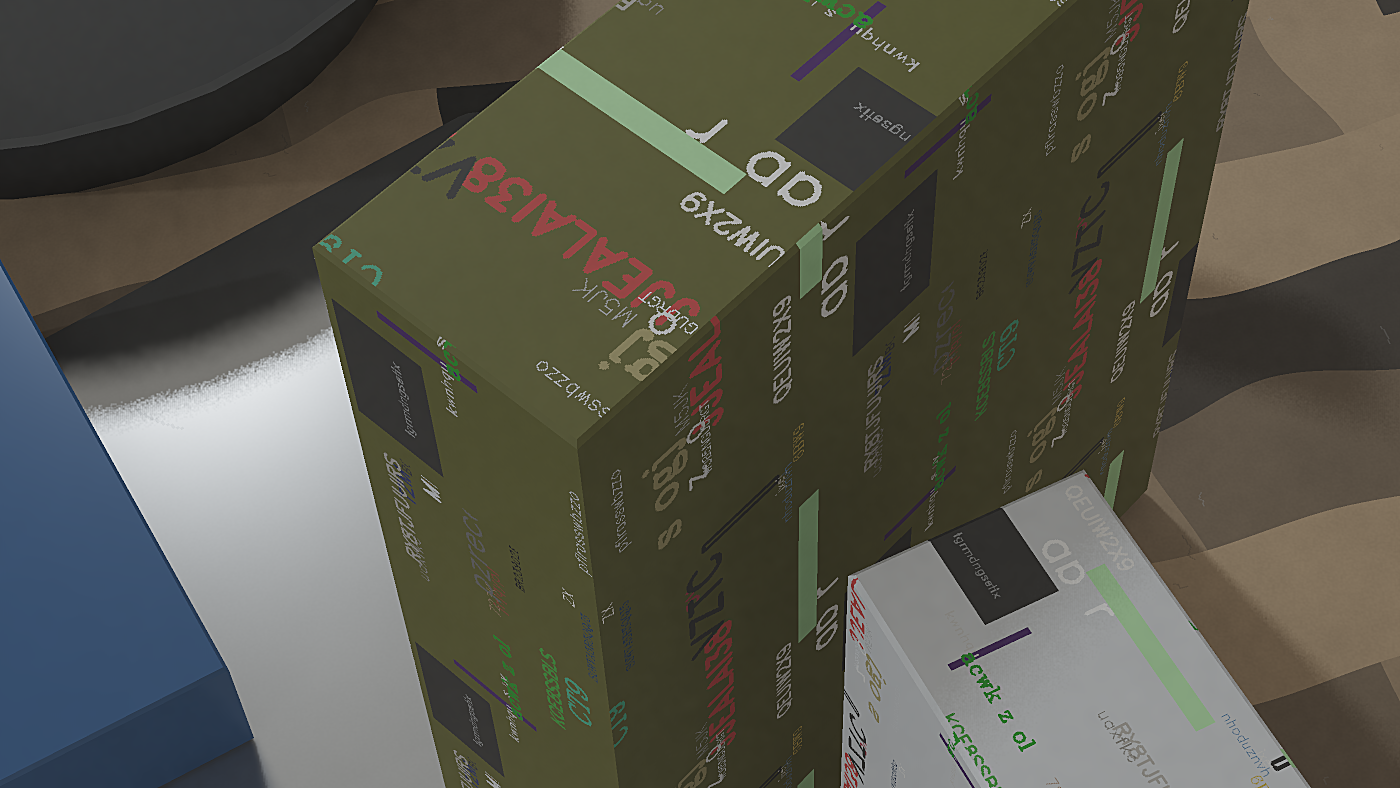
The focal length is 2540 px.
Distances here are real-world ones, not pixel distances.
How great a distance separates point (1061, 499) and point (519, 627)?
0.09 metres

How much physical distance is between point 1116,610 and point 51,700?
0.25 metres

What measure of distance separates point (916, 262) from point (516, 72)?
0.918ft

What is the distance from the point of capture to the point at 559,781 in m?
0.45

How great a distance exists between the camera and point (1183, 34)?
0.43 meters

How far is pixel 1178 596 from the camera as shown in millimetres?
562

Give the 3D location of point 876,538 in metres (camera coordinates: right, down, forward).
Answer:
(0.032, 0.026, 0.456)

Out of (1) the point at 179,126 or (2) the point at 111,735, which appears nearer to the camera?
(2) the point at 111,735

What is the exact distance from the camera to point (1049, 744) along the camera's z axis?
0.35m

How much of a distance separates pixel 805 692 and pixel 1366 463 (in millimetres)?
176

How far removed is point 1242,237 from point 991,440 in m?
0.17

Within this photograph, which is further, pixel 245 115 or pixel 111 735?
pixel 245 115

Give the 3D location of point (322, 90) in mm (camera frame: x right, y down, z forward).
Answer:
(-98, -79, 657)

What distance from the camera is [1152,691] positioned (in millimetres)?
350

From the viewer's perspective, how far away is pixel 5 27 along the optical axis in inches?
26.28

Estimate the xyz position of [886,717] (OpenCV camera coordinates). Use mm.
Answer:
(28, 48, 374)

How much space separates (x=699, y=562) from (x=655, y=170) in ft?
0.22

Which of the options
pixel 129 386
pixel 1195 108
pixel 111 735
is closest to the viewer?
pixel 1195 108

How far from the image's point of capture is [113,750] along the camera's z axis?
0.52 meters

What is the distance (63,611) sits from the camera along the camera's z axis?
0.53 meters

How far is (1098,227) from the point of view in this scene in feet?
1.49

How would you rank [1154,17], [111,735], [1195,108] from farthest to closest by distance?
1. [111,735]
2. [1195,108]
3. [1154,17]

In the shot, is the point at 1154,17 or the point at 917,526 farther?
the point at 917,526
